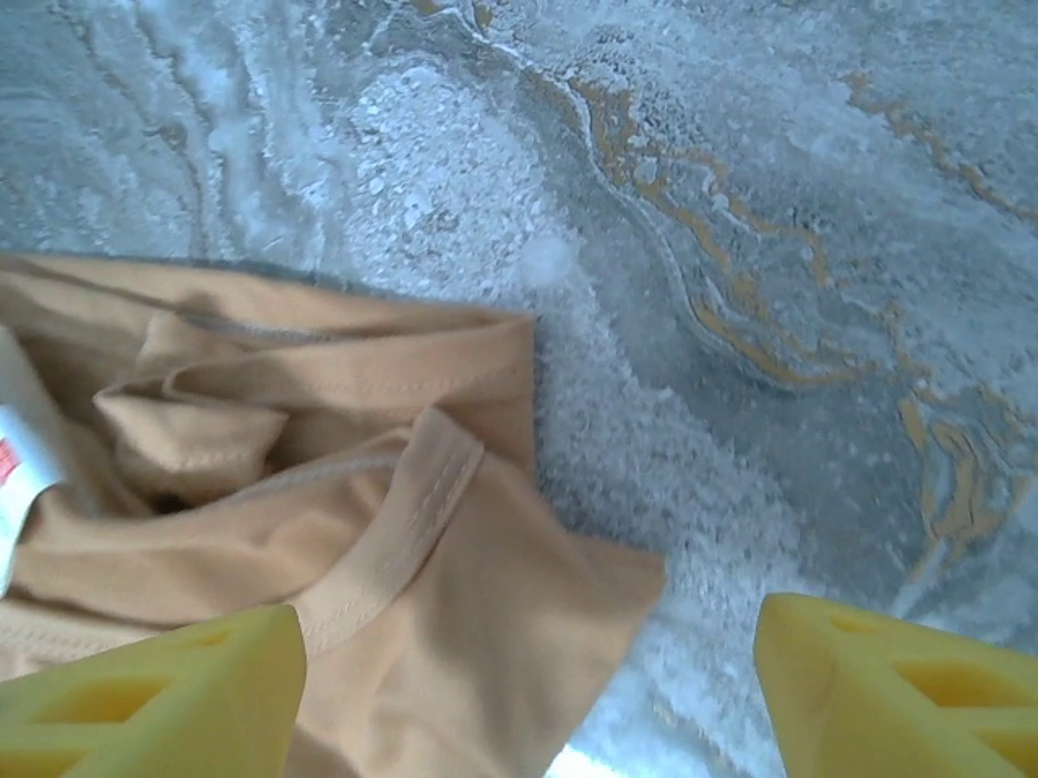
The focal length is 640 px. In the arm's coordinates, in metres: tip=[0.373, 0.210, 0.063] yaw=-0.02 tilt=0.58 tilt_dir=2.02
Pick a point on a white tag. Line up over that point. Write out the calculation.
White tag: at (30, 469)
Where the gripper would land: (575, 579)
Offset right in the image ≈ -0.105 m
Offset up in the image ≈ 0.023 m
Image right, in the arm's axes = (cos(yaw), sin(yaw)) = (cos(-0.02), sin(-0.02)) = (1.000, -0.020)
Image up, in the arm's axes = (-sin(yaw), cos(yaw)) = (0.020, 1.000)
Move = offset right × image right + offset up × image up = -0.105 × (1.000, -0.020) + 0.023 × (0.020, 1.000) = (-0.105, 0.025) m
Goal = tip + move = (0.373, 0.210) + (-0.105, 0.025) = (0.268, 0.235) m
Distance to move = √((-0.105)² + 0.025²) = 0.108 m
Lined up before the move (within 0.02 m)? 0.108 ≥ 0.02, so no
